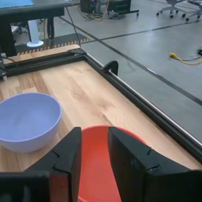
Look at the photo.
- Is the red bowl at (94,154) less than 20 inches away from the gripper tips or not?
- yes
